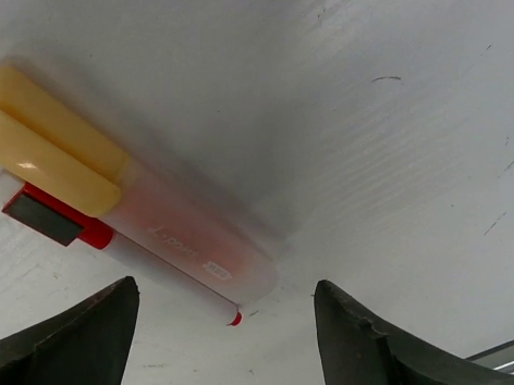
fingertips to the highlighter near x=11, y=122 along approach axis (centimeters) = 1.1
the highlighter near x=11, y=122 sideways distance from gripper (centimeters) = 5.3 to the left
